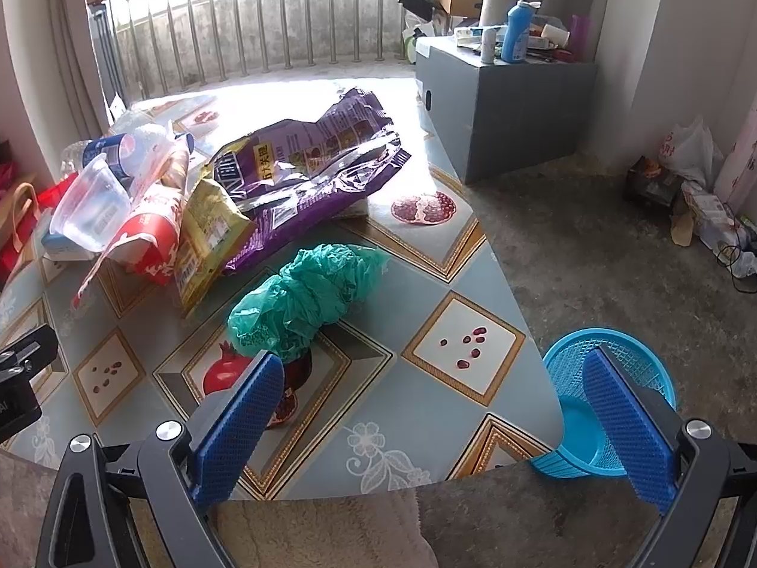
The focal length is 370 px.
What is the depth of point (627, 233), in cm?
107.3
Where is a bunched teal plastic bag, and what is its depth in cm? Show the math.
Pixel: (307, 299)
Edges: (280, 267), (331, 323)
Span in pixels = √((331 − 280)² + (323 − 267)²) = 76 px
Real span ≈ 5.0 cm
Depth = focal length × real span ÷ span in pixels = 370 × 5.0 ÷ 76 = 24.3 cm
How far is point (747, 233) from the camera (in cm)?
97.9
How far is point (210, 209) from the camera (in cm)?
25.6
